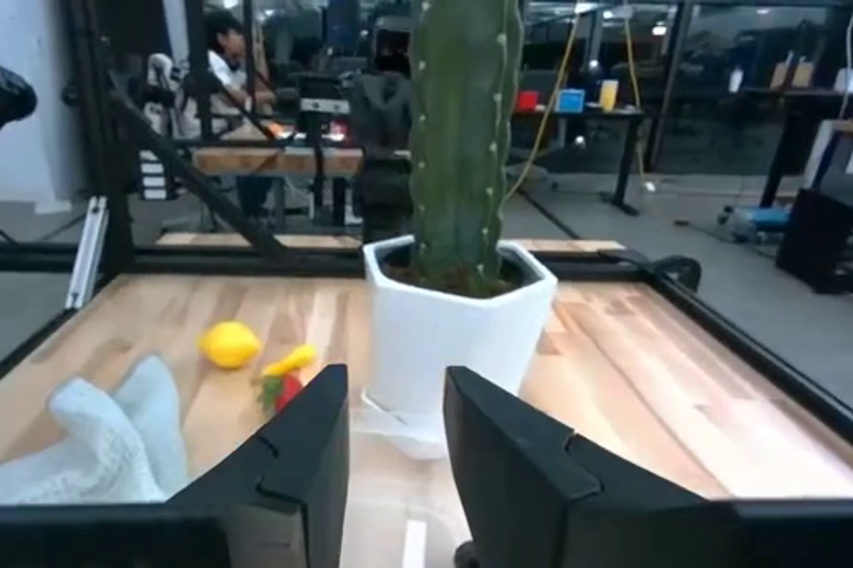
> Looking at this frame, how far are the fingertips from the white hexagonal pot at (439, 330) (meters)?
About 0.253 m from the white hexagonal pot at (439, 330).
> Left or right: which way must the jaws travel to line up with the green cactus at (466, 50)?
Right, no doubt.
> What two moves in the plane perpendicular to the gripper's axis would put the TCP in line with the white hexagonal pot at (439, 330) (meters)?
To center the white hexagonal pot at (439, 330) on the tool axis, the gripper moves 0.043 m to the right and 0.091 m down.
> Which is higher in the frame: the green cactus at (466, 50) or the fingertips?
In the frame, the green cactus at (466, 50) appears higher than the fingertips.
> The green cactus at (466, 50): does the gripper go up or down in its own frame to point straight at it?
To aim directly at the green cactus at (466, 50), the end effector must shift, in its own frame, up.
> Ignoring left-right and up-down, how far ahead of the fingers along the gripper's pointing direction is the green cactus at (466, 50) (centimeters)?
It's 25.9 cm.
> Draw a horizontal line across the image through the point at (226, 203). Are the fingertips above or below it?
The fingertips appear below the point at (226, 203) in the image.
